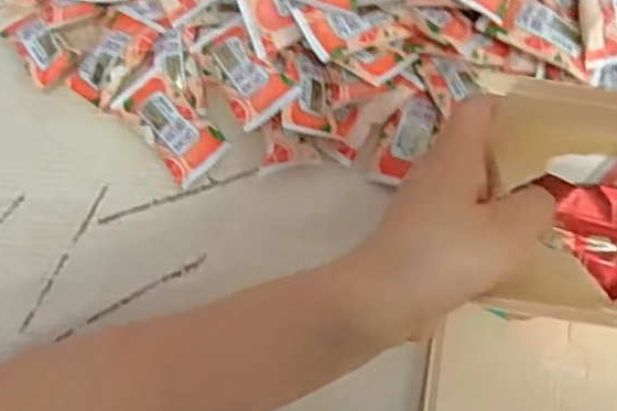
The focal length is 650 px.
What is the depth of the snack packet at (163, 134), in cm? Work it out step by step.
Edge pixels: (132, 81), (210, 169)
Physical size ≈ 7.3 cm
Size in pixels = sqrt((210 - 132)^2 + (169 - 81)^2) = 118 px
Depth = focal length * physical size / size in pixels = 650 * 7.3 / 118 = 40.2 cm
